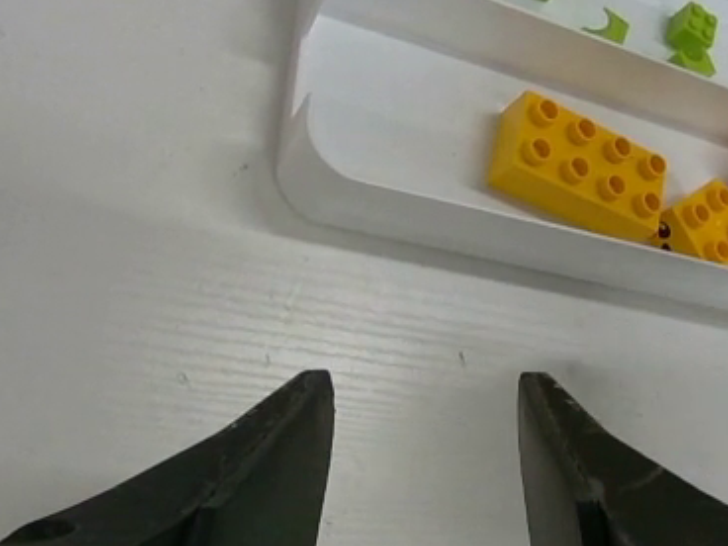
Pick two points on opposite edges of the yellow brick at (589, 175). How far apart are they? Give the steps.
Actual size: about 6.5 cm
Opposite edges: (498, 133), (660, 208)
Apparent size = sqrt((660 - 498)^2 + (208 - 133)^2) = 179 px
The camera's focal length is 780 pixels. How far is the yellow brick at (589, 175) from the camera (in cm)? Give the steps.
Distance = focal length * actual size / apparent size = 780 * 6.5 / 179 = 28.3 cm
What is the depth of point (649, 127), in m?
0.322
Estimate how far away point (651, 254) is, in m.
0.259
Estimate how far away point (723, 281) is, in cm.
28.3
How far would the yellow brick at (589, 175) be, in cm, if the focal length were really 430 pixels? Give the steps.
Distance = focal length * actual size / apparent size = 430 * 6.5 / 179 = 15.6 cm
